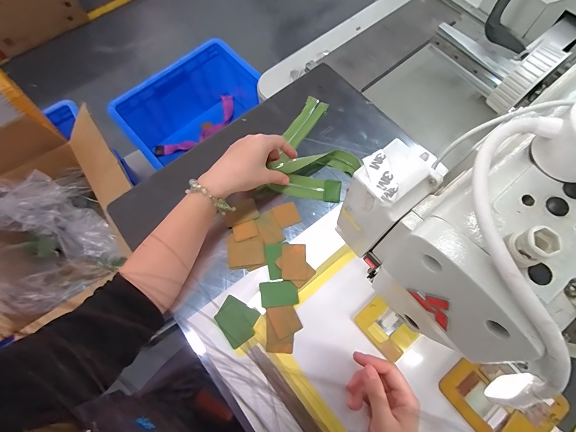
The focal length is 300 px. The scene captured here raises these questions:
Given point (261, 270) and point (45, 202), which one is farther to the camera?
point (45, 202)

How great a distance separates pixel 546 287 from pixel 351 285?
0.872 feet

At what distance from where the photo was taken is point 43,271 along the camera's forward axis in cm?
73.6

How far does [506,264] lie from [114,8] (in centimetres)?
243.2

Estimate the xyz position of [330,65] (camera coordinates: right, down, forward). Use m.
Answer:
(0.080, -0.284, 0.572)

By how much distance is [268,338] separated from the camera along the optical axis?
1.302ft

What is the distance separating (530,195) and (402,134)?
357 millimetres

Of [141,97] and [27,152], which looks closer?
[27,152]

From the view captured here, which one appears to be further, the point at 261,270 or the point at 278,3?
the point at 278,3

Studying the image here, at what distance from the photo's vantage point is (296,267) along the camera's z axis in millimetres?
429

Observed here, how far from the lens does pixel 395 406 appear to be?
0.32 m

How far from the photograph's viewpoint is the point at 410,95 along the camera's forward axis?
547 millimetres

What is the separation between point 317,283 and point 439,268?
24.7 centimetres

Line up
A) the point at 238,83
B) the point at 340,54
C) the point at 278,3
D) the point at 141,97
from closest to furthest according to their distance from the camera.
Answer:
the point at 340,54, the point at 141,97, the point at 238,83, the point at 278,3

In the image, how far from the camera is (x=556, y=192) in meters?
0.18

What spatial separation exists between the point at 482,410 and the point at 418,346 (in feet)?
0.32

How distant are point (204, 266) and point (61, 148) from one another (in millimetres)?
604

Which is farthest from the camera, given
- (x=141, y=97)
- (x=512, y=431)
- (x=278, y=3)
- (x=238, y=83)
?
(x=278, y=3)

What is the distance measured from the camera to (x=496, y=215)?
0.594 feet

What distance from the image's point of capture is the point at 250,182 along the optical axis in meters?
0.40

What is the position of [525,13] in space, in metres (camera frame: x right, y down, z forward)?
(0.437, -0.372, 0.554)

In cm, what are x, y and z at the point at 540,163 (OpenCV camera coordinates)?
(15.7, -3.3, 18.8)

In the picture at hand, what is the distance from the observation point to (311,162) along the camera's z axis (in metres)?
0.46
